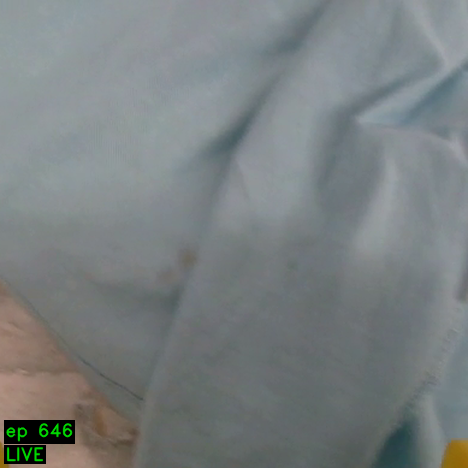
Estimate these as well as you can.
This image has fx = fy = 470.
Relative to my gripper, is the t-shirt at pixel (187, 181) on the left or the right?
left
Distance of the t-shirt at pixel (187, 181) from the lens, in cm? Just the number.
13.3
